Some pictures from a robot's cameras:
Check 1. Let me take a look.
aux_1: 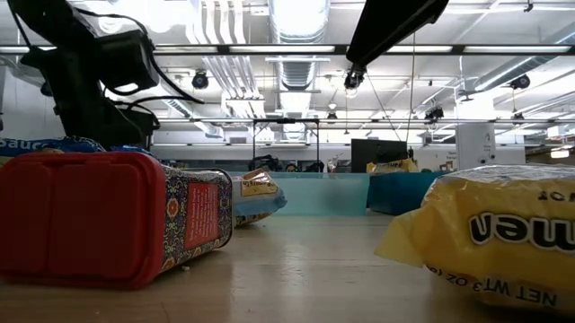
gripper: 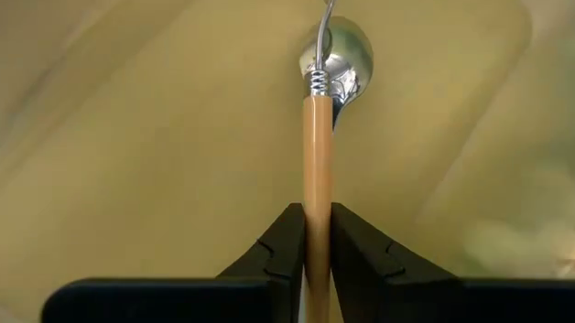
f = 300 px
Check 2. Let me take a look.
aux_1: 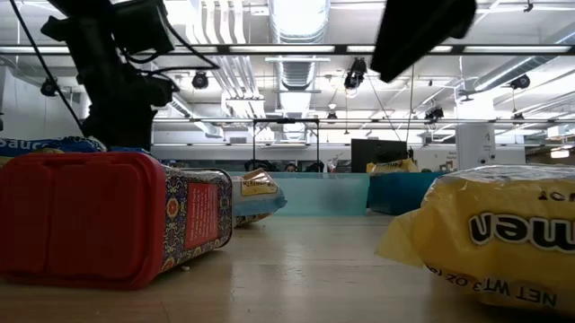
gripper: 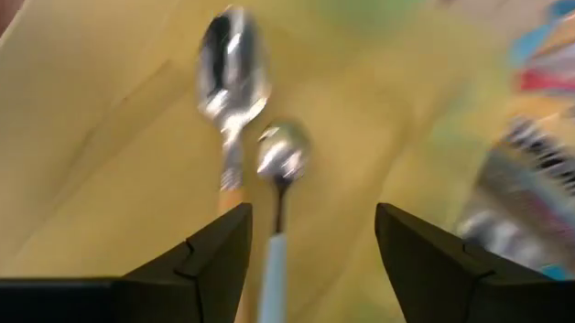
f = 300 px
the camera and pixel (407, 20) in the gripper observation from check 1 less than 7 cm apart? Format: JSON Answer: {"estimate": false}
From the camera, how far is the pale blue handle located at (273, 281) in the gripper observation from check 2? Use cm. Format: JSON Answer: {"estimate_cm": 16.5}
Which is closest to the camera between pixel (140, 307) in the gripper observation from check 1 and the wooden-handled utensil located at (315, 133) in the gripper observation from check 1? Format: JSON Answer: {"estimate": "pixel (140, 307) in the gripper observation from check 1"}
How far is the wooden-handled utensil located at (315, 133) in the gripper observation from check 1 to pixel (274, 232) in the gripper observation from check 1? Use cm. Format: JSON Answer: {"estimate_cm": 3.3}
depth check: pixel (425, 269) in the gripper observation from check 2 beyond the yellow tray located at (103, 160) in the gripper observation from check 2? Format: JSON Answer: {"estimate": false}
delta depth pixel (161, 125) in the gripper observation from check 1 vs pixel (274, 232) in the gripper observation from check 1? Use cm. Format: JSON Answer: {"estimate_cm": 4.6}
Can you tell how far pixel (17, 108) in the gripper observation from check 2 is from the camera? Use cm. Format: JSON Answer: {"estimate_cm": 17.2}
